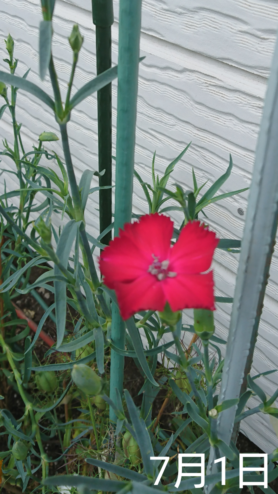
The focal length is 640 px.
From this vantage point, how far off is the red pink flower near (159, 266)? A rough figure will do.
21 centimetres
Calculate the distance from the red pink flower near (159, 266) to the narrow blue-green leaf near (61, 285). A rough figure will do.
6 centimetres
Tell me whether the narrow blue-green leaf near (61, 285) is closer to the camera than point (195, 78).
Yes
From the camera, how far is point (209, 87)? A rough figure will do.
38 centimetres
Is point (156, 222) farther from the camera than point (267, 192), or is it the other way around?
Point (156, 222)
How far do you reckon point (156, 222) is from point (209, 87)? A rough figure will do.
19 centimetres
